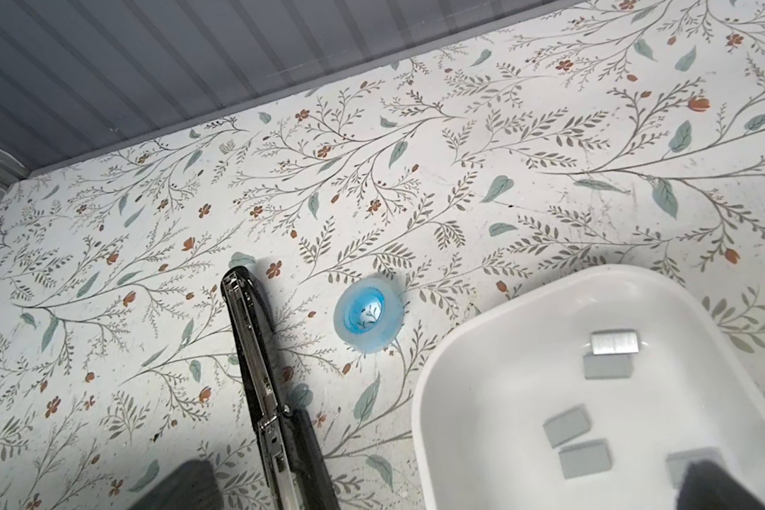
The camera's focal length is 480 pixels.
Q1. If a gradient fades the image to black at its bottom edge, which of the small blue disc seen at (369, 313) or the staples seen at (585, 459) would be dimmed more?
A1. The staples.

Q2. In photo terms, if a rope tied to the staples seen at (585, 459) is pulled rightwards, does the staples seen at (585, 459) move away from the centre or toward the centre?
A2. Away from the centre.

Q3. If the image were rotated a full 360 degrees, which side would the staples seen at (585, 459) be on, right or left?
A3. Right.

